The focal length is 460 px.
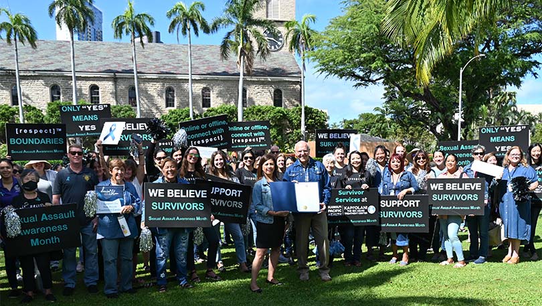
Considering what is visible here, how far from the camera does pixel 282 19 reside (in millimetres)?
54531

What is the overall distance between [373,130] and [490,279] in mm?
35858

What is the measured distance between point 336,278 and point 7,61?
4323cm

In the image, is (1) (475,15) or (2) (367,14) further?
(2) (367,14)

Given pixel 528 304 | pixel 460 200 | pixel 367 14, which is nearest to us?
pixel 528 304

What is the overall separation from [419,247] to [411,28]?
418 cm

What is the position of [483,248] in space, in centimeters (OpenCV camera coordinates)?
(348, 157, 762)

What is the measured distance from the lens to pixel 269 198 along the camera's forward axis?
6270mm

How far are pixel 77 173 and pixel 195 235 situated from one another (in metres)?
1.82

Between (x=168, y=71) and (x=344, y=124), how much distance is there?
3070 cm

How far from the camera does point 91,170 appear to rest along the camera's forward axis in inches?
257

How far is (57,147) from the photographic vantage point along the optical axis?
844 cm

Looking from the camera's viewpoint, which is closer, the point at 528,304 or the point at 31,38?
the point at 528,304

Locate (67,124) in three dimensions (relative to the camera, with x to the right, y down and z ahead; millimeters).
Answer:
(-3994, -551, 9109)

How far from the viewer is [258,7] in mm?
37531

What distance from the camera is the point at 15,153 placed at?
8.15 metres

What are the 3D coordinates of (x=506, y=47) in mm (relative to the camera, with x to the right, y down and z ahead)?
(15775, -7091, 31172)

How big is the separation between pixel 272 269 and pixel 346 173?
7.30ft

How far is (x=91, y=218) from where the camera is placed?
6184 millimetres

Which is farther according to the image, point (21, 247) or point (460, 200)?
point (460, 200)

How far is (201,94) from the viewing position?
44.4 metres

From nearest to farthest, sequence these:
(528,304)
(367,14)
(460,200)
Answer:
(528,304) → (460,200) → (367,14)

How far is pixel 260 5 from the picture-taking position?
38000 millimetres
